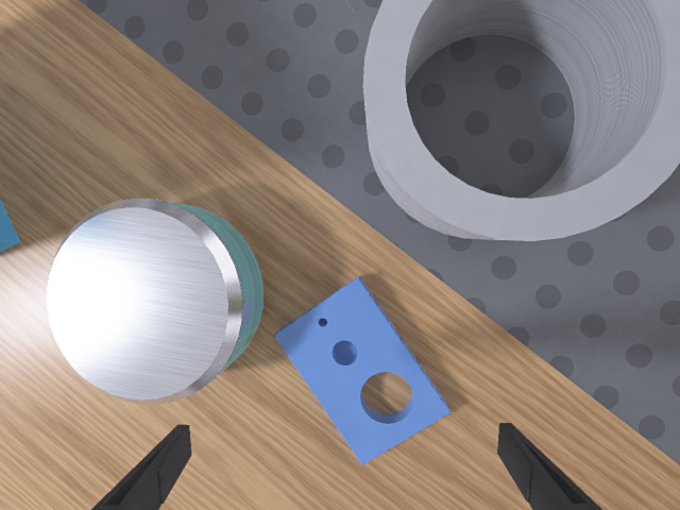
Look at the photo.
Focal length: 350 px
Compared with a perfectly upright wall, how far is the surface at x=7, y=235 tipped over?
Around 0°
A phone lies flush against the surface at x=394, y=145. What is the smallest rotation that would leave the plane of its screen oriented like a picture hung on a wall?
Around 90°
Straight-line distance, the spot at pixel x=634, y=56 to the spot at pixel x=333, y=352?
Around 15.5 centimetres
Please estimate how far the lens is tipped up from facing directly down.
Around 7°
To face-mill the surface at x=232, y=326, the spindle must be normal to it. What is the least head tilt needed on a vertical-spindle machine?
Around 44°
